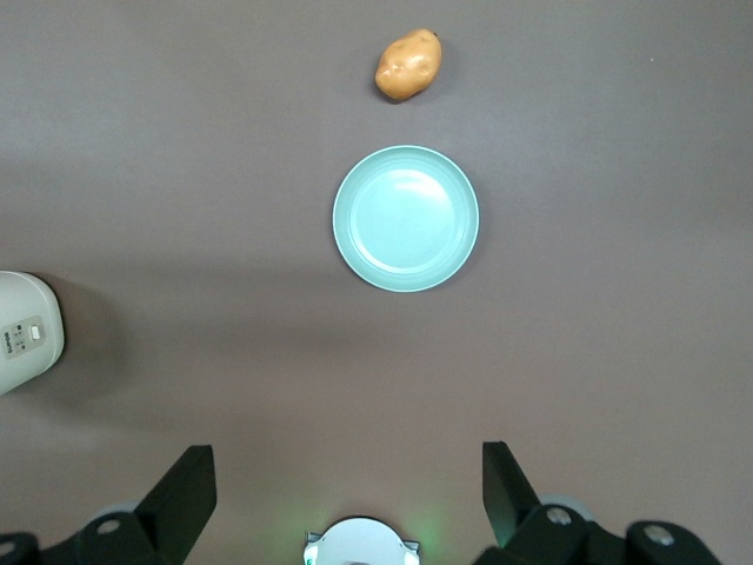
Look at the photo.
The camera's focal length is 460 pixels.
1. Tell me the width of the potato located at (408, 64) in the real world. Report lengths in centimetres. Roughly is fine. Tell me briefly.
The breadth of the potato located at (408, 64) is about 9 cm.
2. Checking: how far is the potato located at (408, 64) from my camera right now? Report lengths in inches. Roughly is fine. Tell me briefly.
The potato located at (408, 64) appears at a camera distance of 22 in.
